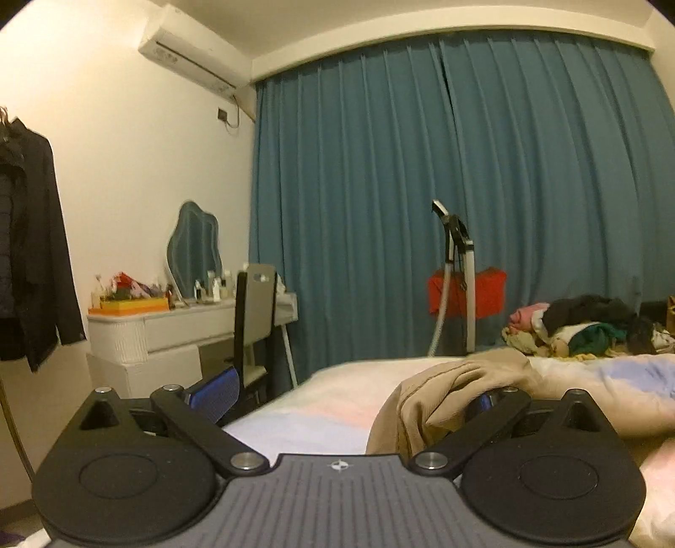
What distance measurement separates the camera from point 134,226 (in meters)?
1.362

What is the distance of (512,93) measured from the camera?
54.35 inches

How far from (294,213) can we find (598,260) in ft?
6.193

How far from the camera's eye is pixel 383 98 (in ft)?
5.642

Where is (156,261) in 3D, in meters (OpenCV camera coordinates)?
(-0.986, -0.159, 1.484)

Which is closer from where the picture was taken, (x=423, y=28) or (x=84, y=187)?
(x=84, y=187)

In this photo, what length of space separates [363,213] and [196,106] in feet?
4.491

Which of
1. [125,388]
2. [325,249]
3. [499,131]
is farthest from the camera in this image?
[325,249]

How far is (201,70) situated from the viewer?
160.8 cm

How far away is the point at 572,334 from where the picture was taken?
1067 mm

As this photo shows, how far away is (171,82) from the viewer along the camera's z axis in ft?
4.897

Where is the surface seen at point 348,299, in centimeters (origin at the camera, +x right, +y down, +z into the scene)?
(4.8, 5.3, 189.6)

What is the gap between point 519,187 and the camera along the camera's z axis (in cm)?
144.9

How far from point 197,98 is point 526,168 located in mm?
2123

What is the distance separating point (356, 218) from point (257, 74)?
1.535 m

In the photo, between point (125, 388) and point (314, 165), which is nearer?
point (125, 388)

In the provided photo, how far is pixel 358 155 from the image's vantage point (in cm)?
181.0
